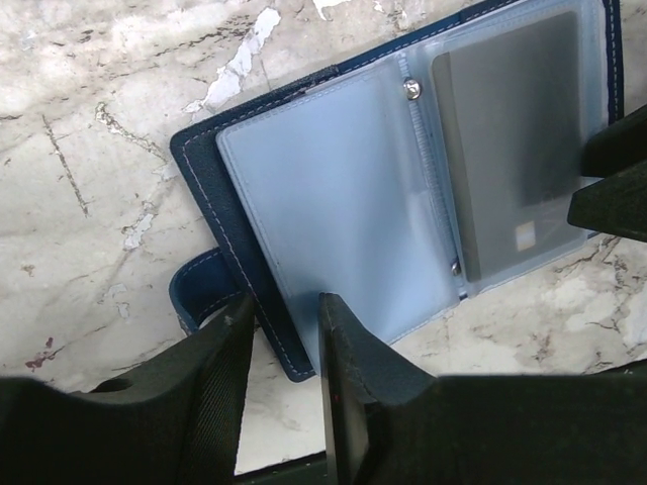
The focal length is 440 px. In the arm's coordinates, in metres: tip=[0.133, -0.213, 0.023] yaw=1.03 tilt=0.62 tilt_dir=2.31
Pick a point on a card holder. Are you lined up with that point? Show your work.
Card holder: pixel (319, 192)
Where the gripper would land, going straight down: (282, 293)
Offset right in the image ≈ 0.013 m
Offset up in the image ≈ 0.036 m
Image right, in the arm's axes = (cos(yaw), sin(yaw)) = (cos(1.03), sin(1.03)) = (0.515, 0.857)
Image up, in the arm's axes = (-sin(yaw), cos(yaw)) = (-0.857, 0.515)
Move = offset right × image right + offset up × image up = 0.013 × (0.515, 0.857) + 0.036 × (-0.857, 0.515) = (-0.024, 0.030) m
Target = tip + move = (0.133, -0.213) + (-0.024, 0.030) = (0.109, -0.183) m
Distance to move = √((-0.024)² + 0.030²) = 0.038 m
Lined up (within 0.02 m)? 0.038 ≥ 0.02, so no
